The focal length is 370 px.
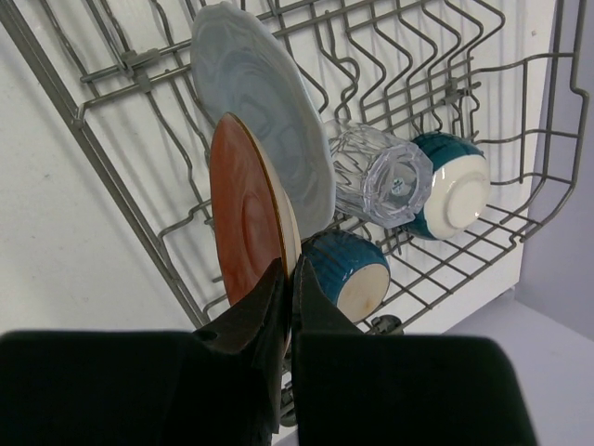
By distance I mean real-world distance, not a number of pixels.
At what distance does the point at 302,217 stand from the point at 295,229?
0.085 metres

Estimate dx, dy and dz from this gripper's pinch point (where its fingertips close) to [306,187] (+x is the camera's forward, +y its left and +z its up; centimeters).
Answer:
(6.0, -0.7, 3.8)

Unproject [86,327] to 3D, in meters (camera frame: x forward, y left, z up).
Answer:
(0.296, 0.177, -0.087)

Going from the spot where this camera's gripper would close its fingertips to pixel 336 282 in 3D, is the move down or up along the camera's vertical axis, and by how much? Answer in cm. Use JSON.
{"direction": "down", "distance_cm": 3.4}

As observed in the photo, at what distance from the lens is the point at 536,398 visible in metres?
0.498

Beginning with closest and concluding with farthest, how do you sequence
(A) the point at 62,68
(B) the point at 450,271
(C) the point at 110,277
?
(A) the point at 62,68 → (C) the point at 110,277 → (B) the point at 450,271

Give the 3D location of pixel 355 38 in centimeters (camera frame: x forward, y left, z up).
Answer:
(31.9, -4.6, 16.0)

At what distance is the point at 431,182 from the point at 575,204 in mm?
351

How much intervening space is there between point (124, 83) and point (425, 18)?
27.5 centimetres

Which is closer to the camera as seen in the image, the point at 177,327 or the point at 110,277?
the point at 110,277

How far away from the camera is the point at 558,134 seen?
412 millimetres

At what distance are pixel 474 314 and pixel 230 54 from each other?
24.05 inches

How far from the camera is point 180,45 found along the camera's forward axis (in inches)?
9.94

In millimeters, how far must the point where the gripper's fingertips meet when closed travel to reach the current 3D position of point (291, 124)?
79

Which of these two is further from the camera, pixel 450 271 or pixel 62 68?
pixel 450 271

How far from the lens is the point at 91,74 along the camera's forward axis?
23.4 centimetres

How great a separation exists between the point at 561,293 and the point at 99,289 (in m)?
0.643

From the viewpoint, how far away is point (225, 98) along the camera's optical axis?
23.3cm

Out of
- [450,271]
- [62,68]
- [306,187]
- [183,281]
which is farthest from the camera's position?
[450,271]

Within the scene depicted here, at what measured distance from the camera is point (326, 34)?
30.5 cm

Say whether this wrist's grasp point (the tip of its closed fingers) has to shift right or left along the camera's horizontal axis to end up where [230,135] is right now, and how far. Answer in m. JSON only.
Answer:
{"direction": "left", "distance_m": 0.029}

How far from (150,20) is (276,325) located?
0.806 feet

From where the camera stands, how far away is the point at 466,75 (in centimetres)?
39.1

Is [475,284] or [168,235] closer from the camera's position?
[168,235]

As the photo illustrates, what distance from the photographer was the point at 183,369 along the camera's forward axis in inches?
1.29

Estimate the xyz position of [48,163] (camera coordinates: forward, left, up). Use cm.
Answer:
(24.5, 17.3, 3.9)

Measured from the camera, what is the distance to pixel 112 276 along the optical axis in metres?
0.292
